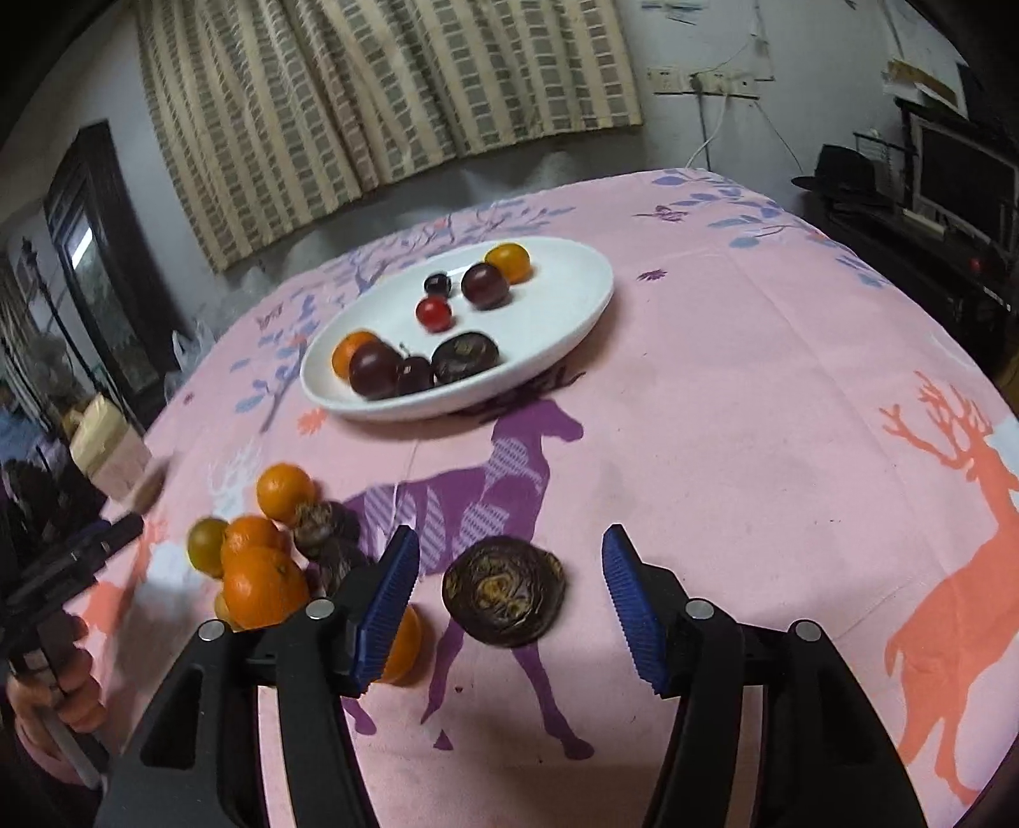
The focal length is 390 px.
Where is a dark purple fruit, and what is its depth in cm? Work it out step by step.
Location: (483, 286)
Endpoints: (467, 300), (501, 272)
Size in pixels = sqrt((501 - 467)^2 + (300 - 272)^2) = 44 px
Real size ≈ 3.5 cm
Distance = focal length * real size / size in pixels = 390 * 3.5 / 44 = 31.0 cm
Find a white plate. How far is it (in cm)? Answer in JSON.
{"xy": [549, 311], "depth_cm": 28.8}
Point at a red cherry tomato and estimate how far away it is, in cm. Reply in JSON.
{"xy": [433, 311], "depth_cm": 30.0}
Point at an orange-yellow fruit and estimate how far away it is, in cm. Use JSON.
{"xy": [263, 585], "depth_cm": 14.1}
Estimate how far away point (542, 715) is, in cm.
11.2
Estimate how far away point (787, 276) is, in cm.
24.2
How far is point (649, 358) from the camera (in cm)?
22.3
